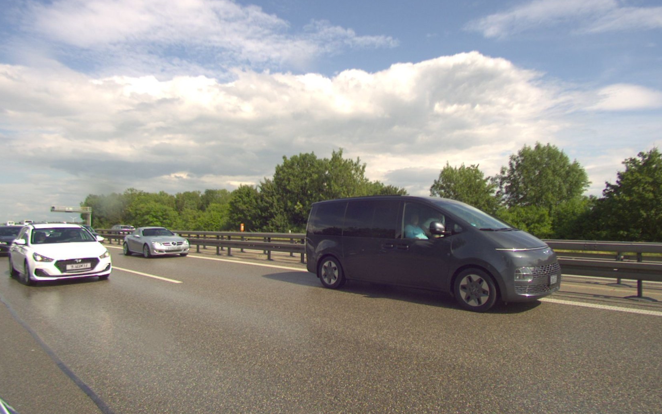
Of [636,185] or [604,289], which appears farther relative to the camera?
[636,185]

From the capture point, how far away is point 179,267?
13258mm

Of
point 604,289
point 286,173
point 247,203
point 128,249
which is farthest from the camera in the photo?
point 247,203

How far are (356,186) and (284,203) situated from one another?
12678 millimetres

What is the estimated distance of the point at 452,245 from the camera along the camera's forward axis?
6.75 metres

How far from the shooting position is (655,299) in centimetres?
720

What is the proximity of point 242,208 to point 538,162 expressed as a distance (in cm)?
4166

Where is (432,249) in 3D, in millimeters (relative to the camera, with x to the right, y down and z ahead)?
(1731, 701, 6901)

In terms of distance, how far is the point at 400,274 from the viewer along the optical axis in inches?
290

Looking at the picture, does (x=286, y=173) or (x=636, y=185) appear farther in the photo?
(x=286, y=173)

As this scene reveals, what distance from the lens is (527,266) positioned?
6.84 meters

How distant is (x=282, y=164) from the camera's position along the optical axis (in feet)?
205

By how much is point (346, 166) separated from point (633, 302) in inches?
1683

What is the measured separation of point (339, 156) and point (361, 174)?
3429 mm

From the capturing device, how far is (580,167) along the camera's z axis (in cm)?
3503

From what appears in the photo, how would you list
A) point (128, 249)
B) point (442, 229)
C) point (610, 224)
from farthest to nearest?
point (610, 224) → point (128, 249) → point (442, 229)

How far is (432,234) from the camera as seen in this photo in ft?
23.0

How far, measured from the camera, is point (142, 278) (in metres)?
10.6

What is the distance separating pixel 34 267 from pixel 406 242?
8831mm

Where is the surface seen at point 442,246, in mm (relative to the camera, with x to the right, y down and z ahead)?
(1886, 655, 6812)

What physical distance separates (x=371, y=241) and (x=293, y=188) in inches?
1848

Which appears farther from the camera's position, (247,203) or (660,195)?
(247,203)

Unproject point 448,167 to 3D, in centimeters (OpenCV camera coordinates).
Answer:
(1110, -363, 3815)
